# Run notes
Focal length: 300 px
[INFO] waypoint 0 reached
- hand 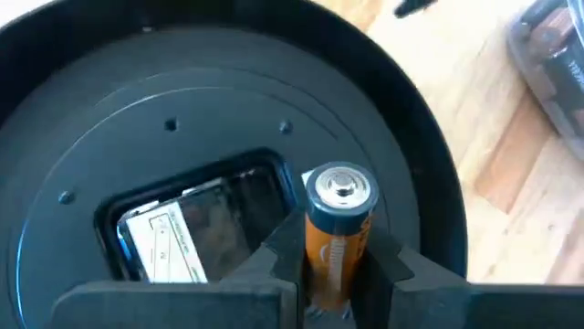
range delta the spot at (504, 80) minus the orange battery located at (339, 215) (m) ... 0.11
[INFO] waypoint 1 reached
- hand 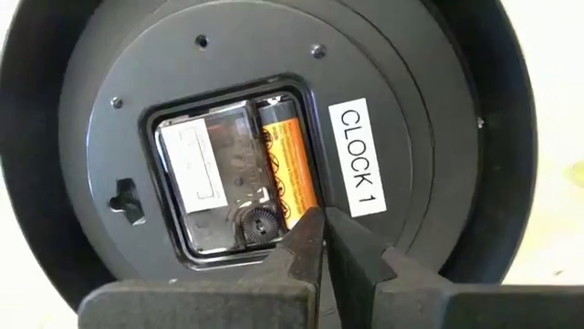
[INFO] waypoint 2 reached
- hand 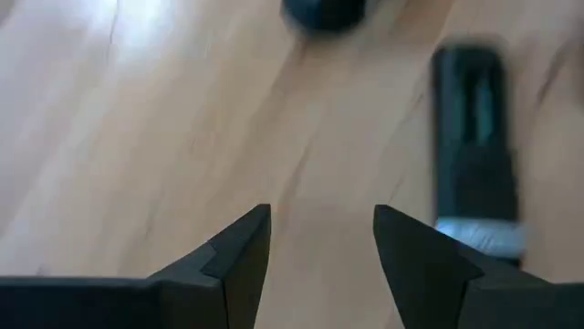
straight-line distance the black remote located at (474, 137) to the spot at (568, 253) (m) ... 0.08
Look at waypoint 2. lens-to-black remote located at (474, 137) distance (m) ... 0.16
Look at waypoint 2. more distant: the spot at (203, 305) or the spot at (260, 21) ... spot at (260, 21)
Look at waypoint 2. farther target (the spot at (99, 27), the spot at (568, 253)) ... spot at (99, 27)
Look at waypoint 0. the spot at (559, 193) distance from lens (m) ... 0.18
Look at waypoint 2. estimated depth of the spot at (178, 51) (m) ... 0.23
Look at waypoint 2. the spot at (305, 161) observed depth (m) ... 0.19
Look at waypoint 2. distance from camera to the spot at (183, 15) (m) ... 0.24
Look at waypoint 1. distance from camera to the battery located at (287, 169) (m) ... 0.10
